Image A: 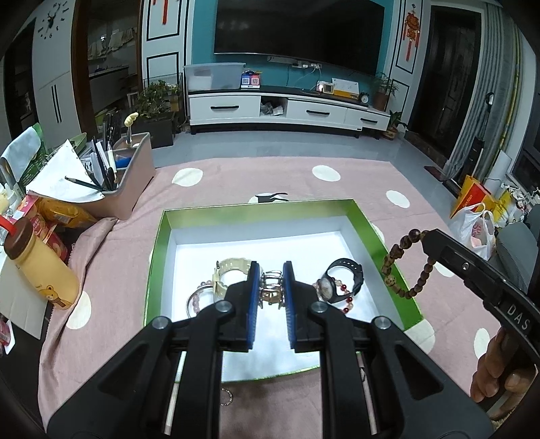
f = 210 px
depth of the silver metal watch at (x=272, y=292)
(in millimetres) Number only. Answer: 113
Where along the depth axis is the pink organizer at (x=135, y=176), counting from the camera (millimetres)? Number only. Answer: 338
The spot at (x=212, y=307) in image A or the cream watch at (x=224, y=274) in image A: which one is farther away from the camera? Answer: cream watch at (x=224, y=274) in image A
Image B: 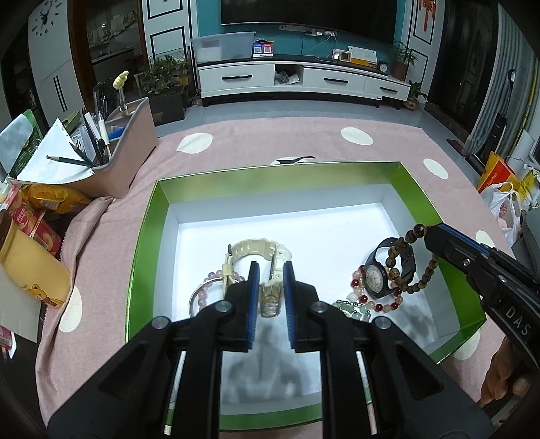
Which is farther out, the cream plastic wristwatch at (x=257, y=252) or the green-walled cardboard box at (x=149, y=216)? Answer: cream plastic wristwatch
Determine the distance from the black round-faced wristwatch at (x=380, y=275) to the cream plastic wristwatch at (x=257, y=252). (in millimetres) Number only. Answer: 124
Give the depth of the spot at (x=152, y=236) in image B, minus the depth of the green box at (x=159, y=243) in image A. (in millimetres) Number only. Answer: -55
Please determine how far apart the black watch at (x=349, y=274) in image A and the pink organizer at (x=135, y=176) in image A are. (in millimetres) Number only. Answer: 417
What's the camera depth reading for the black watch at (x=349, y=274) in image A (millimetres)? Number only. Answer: 285
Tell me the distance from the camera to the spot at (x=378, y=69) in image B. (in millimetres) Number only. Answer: 1489
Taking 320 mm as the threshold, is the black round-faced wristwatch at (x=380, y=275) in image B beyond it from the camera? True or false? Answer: false
